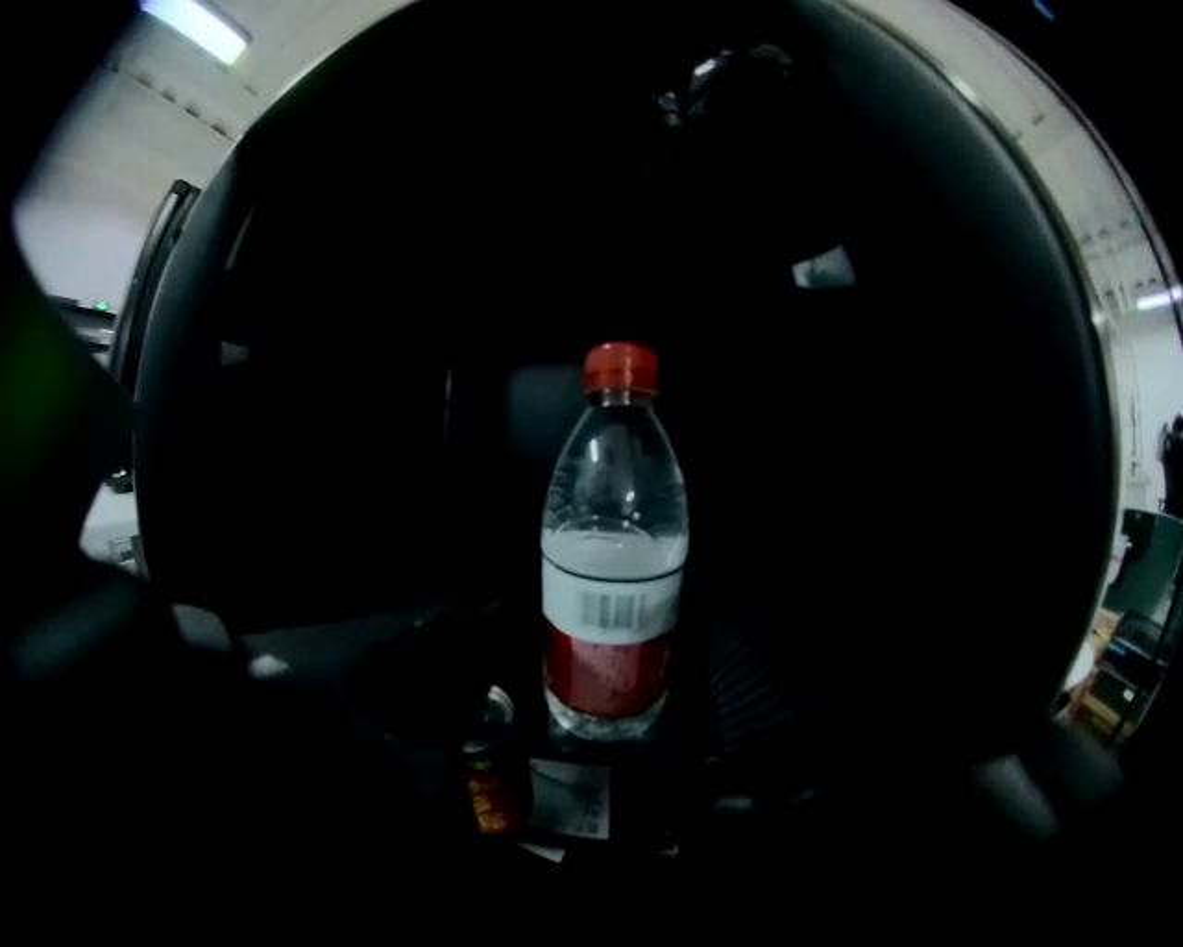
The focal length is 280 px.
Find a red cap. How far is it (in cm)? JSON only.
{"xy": [614, 363], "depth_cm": 10.4}
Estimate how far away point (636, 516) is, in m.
0.075
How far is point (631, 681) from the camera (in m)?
0.071
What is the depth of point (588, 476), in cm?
8.1
